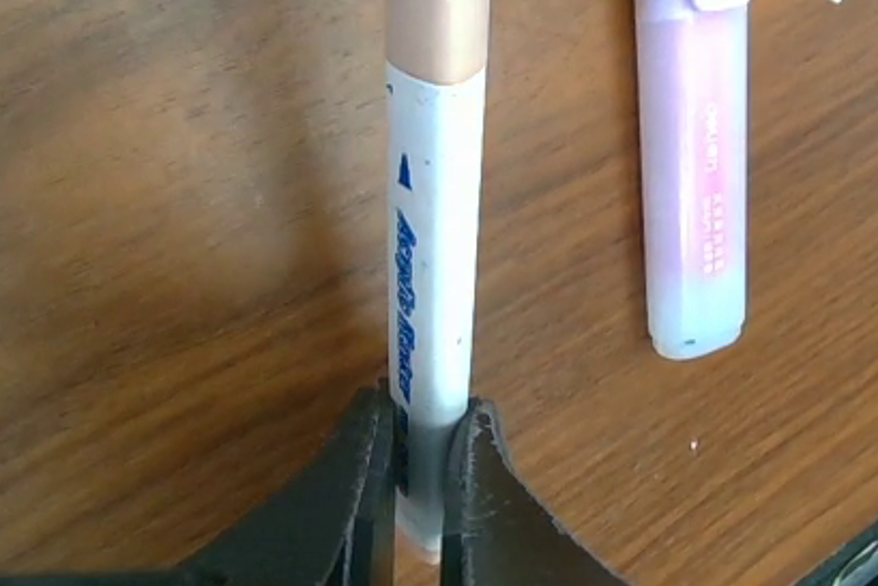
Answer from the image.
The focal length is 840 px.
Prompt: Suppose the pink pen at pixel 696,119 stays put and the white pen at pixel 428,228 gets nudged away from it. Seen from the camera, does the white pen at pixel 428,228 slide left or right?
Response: left

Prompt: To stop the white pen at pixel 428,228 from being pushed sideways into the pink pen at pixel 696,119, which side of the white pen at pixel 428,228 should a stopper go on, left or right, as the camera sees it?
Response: right

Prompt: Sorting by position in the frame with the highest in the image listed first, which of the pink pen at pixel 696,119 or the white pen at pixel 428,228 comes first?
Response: the pink pen

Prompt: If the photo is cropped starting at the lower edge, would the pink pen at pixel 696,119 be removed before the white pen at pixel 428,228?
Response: no

